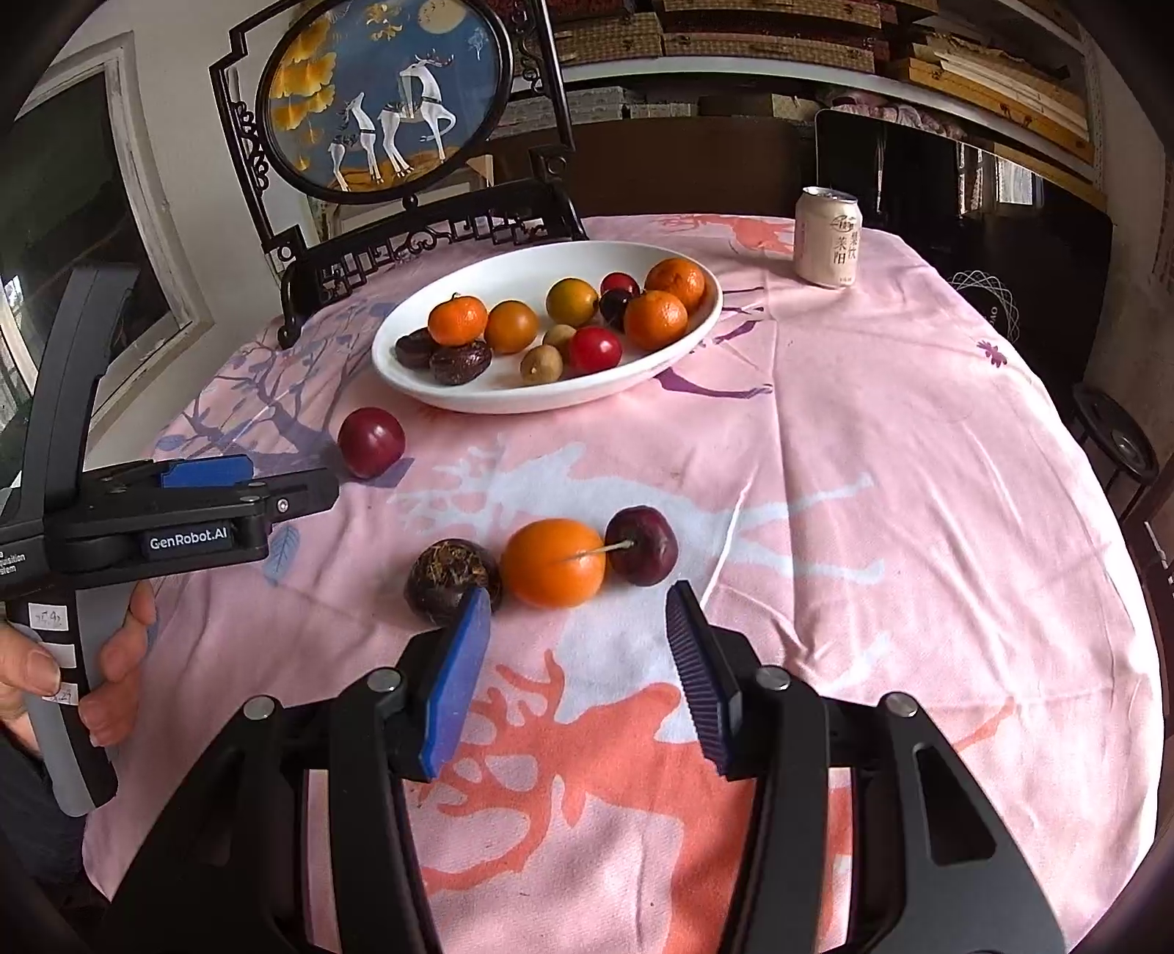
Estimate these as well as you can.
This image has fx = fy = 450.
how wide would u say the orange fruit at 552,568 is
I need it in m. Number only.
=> 0.041
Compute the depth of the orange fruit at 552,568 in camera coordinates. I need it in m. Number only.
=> 0.160
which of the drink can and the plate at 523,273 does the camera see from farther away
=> plate
